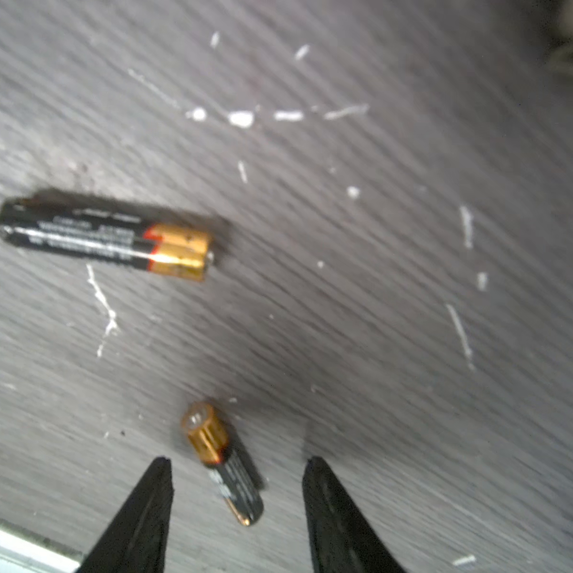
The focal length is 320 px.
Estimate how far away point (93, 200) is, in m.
0.072
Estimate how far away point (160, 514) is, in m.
0.079
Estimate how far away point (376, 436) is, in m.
0.096
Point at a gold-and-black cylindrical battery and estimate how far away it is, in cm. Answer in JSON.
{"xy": [220, 456], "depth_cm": 9.1}
